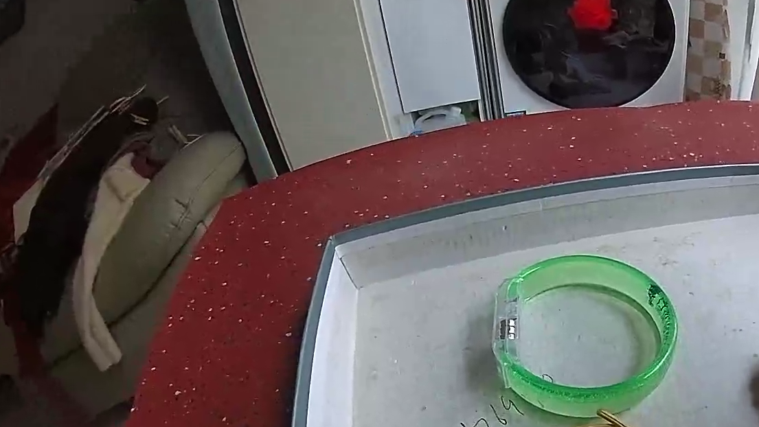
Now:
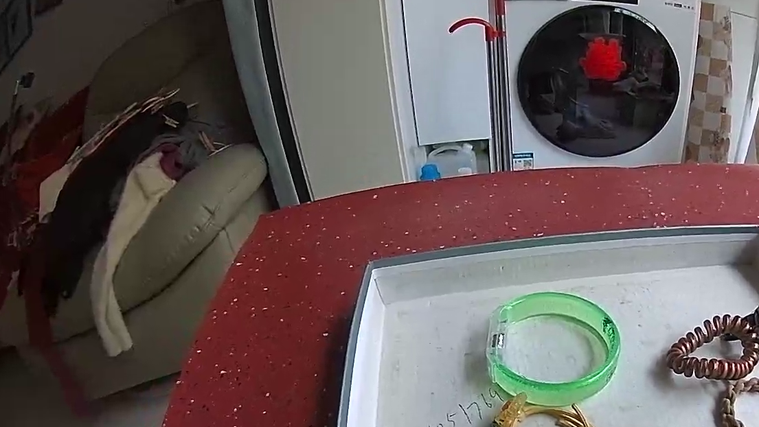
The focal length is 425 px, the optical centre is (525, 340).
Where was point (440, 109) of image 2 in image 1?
[423, 73]
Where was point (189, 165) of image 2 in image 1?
[162, 161]
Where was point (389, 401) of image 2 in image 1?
[367, 422]
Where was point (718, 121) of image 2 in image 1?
[718, 67]
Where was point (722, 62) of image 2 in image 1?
[717, 7]
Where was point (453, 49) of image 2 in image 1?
[431, 8]
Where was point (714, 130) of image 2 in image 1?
[714, 77]
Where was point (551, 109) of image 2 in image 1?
[541, 67]
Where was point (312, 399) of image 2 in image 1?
[273, 424]
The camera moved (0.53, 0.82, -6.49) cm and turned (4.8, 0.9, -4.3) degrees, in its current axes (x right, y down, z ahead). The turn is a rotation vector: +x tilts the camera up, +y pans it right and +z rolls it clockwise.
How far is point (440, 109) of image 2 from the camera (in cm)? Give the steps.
In image 1: (423, 73)
Lens distortion: too large to triangulate
Estimated depth ≈ 112.4 cm
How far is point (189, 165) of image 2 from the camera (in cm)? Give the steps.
In image 1: (162, 161)
Lens distortion: too large to triangulate
Estimated depth ≈ 69.1 cm
